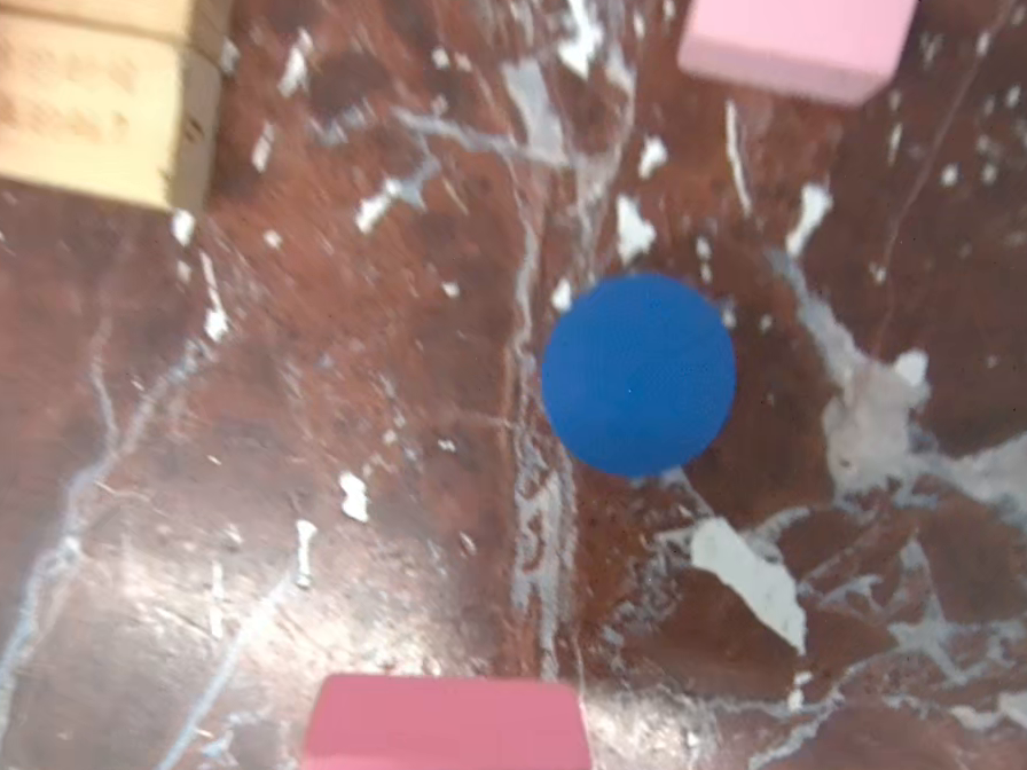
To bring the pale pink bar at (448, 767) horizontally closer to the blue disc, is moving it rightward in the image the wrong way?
No.
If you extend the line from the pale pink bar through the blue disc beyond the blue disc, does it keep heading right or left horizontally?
Right.
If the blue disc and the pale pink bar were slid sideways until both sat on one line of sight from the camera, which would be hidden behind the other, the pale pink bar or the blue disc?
The blue disc.
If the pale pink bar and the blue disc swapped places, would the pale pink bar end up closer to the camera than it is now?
No.
